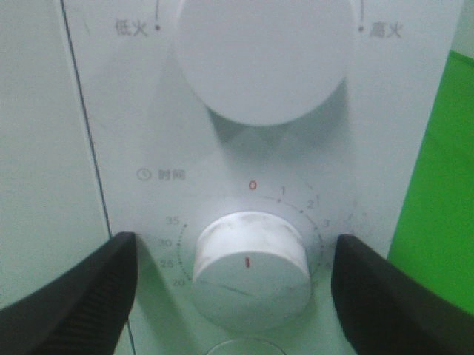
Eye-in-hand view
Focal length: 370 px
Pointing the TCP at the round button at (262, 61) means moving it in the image up.
